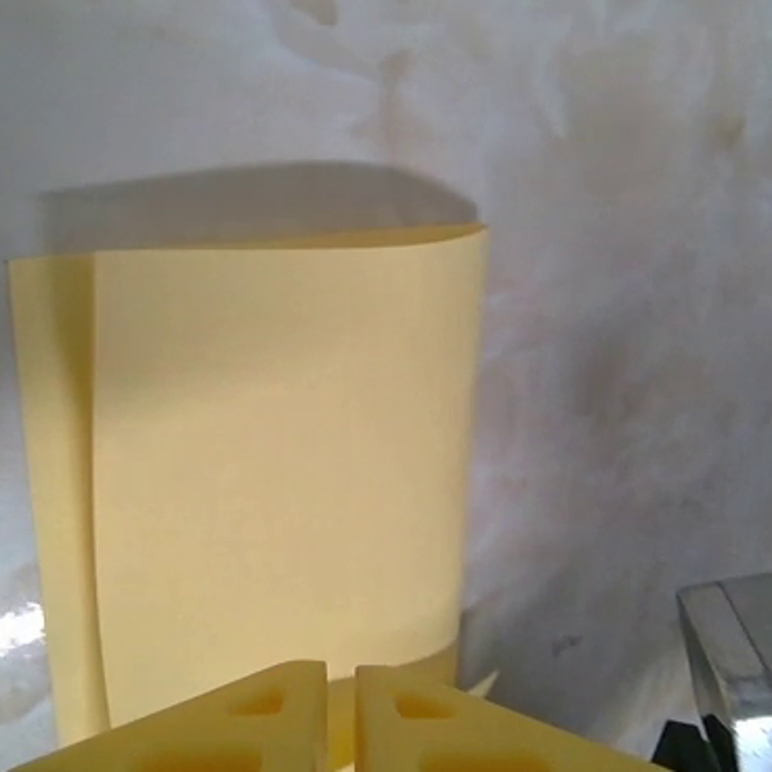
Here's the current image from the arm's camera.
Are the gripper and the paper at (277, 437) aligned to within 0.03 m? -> Yes.
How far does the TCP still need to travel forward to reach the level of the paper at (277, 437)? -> 2.1 in.
